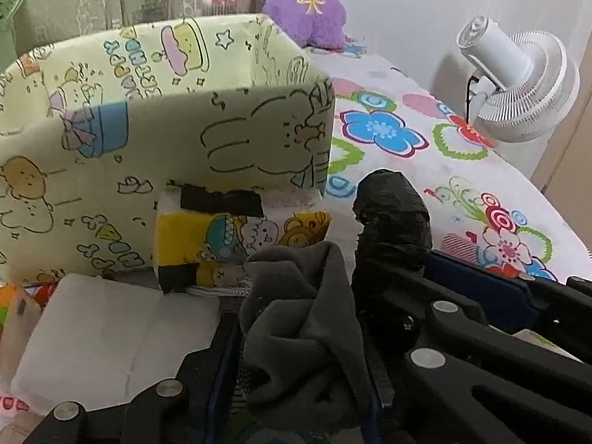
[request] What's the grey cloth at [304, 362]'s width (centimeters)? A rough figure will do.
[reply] 3 centimeters
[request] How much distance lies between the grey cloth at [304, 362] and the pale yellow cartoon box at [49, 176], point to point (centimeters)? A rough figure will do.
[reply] 12 centimeters
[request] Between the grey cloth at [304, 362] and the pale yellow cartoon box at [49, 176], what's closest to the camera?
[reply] the grey cloth
